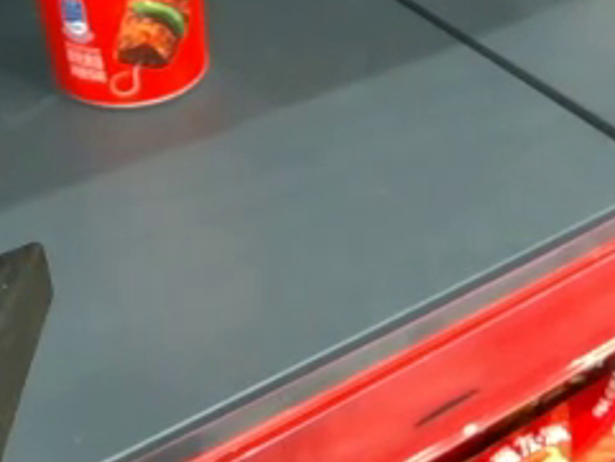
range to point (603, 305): 12.0 in
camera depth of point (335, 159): 13.1 in
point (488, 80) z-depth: 14.8 in
